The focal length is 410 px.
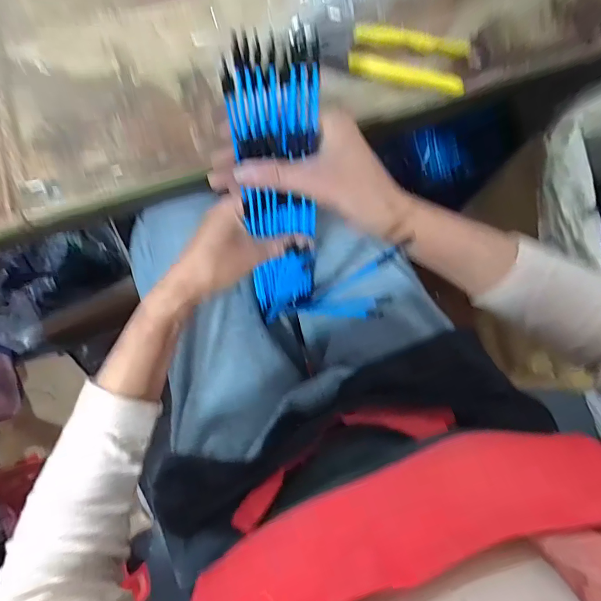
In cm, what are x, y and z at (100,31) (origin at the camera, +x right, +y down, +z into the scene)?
(-19.2, -25.7, 38.8)

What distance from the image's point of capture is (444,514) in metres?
0.204

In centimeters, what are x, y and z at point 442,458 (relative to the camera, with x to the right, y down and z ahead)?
(8.4, 9.4, 24.0)

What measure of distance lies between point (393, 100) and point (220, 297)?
10.03 inches

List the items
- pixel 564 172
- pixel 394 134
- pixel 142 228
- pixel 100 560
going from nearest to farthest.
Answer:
pixel 100 560
pixel 564 172
pixel 142 228
pixel 394 134

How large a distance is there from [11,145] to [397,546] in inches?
17.33

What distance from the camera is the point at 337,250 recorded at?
433mm

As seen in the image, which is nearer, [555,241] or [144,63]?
[144,63]

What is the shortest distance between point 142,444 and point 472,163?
923 millimetres

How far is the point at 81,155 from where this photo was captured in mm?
369

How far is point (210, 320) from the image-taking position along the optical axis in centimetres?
41.6

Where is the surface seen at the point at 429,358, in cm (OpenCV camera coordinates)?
(14.9, 6.8, 46.9)

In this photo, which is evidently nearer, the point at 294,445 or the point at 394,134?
the point at 294,445

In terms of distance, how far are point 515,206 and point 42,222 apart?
0.540 m

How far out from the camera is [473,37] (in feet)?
1.284

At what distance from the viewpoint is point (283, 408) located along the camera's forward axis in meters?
0.442

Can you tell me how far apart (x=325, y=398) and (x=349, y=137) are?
0.266m

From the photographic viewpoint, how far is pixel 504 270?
0.315 m

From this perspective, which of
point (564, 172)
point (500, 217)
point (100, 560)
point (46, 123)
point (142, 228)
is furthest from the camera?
point (500, 217)

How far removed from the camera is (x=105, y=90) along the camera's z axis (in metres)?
0.378

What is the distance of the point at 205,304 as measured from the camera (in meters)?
0.415

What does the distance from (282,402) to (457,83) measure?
36.0 cm
